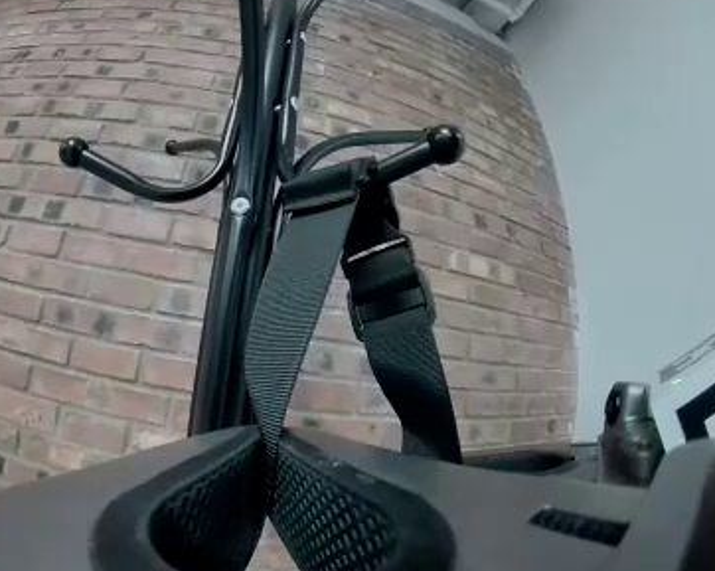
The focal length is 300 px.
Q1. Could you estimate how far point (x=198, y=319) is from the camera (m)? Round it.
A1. 0.41 metres

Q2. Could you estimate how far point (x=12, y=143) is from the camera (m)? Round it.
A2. 0.29 metres

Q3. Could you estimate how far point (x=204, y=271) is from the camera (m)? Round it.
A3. 0.43 metres

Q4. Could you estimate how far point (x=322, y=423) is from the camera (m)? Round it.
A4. 0.47 metres

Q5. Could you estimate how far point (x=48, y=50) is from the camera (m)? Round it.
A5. 0.33 metres

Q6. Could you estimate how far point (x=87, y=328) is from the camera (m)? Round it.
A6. 0.33 metres

